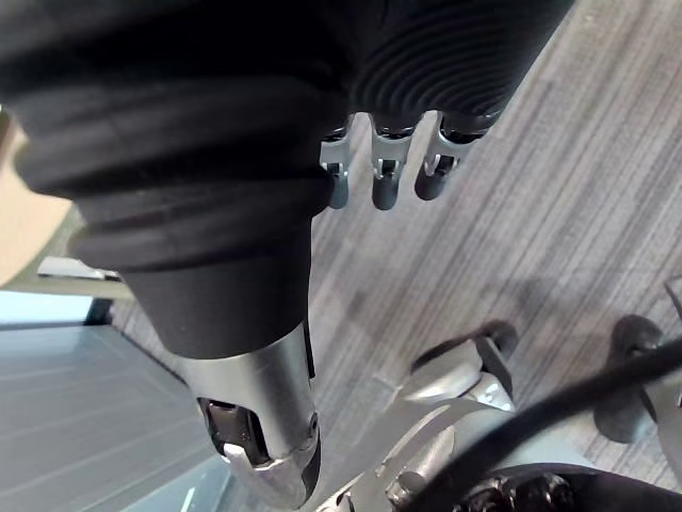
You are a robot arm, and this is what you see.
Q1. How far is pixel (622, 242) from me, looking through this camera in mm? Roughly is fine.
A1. Around 469 mm

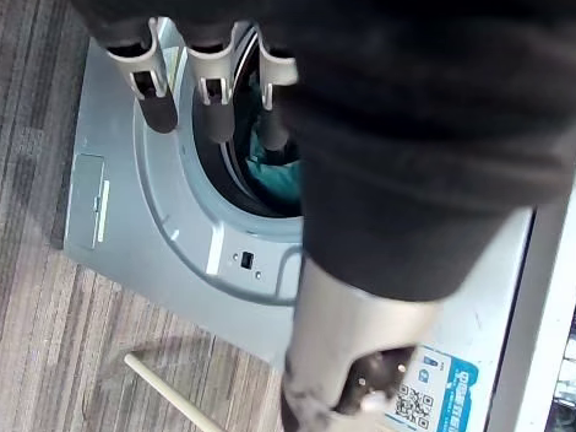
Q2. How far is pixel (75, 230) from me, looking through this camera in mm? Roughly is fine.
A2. Around 550 mm

